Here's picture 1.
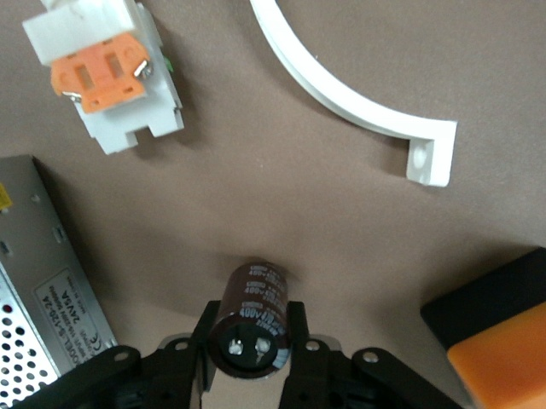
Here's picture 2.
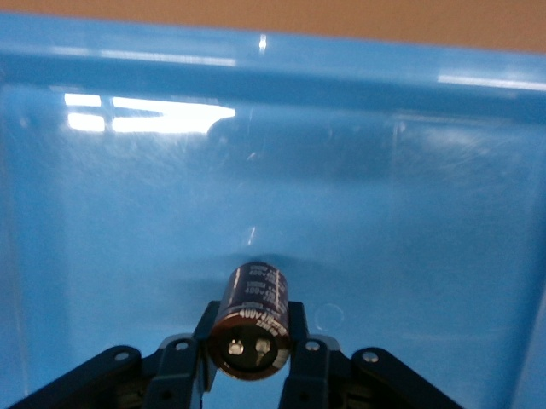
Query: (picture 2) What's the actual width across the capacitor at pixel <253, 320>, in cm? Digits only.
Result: 3
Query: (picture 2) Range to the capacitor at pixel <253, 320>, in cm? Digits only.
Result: 12
